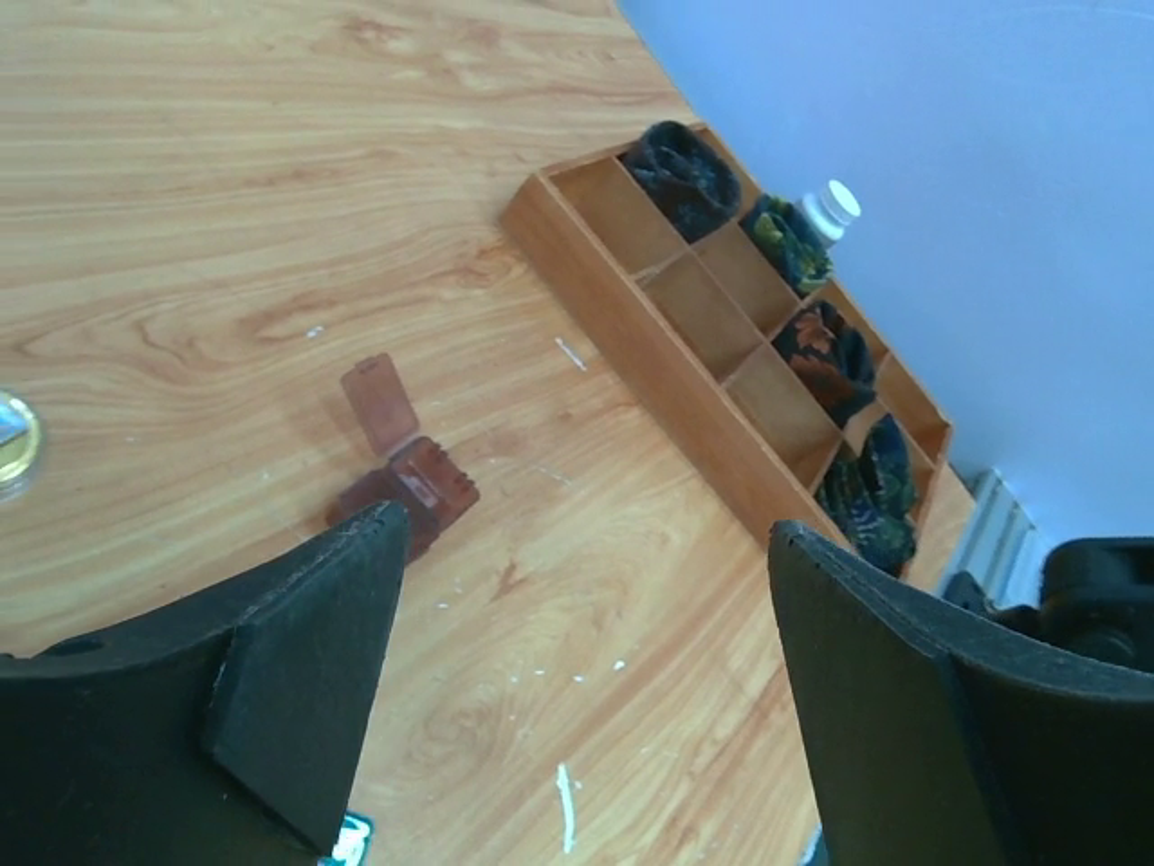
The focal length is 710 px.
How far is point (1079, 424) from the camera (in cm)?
70.3
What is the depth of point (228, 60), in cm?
37.9
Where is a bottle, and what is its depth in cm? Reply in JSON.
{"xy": [826, 208], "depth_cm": 60.3}
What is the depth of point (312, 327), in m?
0.333
